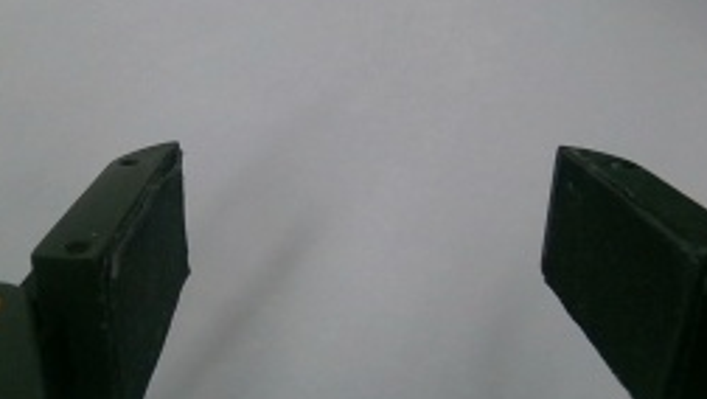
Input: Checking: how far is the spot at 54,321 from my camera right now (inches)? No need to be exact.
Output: ~3 inches
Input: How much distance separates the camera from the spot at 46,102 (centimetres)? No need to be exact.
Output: ~16 centimetres
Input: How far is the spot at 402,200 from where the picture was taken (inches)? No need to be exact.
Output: ~7 inches
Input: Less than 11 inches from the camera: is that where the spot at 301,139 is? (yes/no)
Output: yes
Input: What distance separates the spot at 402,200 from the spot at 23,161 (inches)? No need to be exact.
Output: ~4 inches
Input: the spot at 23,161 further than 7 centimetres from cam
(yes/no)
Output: yes
